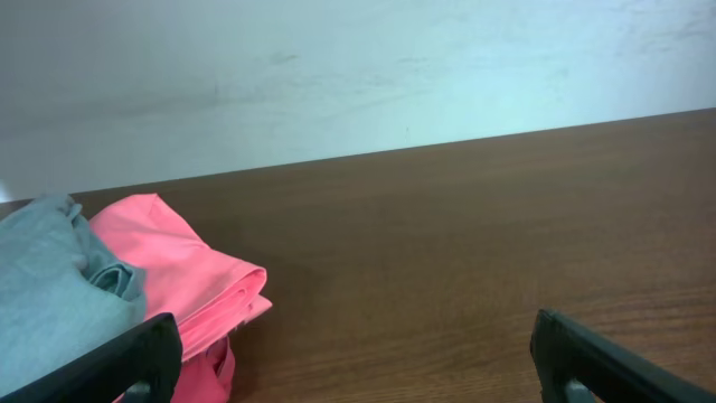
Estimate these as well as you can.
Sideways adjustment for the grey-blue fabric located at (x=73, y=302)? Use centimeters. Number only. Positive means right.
-14.0

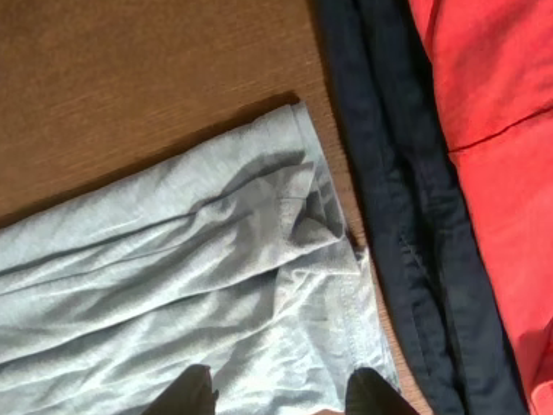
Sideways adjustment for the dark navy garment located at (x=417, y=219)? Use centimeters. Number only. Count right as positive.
7.5

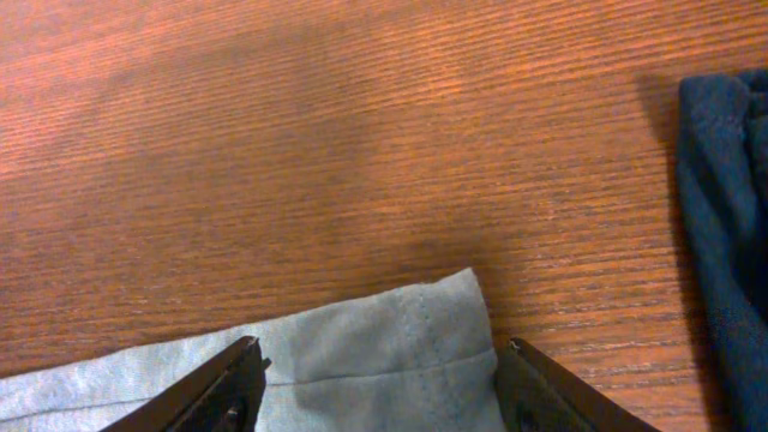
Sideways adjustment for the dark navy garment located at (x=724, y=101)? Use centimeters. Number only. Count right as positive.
9.2

